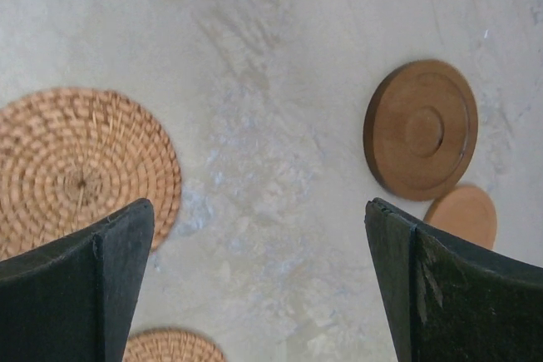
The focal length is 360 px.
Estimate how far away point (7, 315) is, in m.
0.064
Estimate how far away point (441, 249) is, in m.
0.090
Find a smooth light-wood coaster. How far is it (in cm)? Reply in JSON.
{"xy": [421, 122], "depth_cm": 27.9}
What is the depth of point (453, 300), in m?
0.082
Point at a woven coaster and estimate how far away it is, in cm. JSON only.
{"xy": [71, 153], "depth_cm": 19.1}
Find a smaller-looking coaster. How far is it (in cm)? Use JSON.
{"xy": [161, 344], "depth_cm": 22.6}
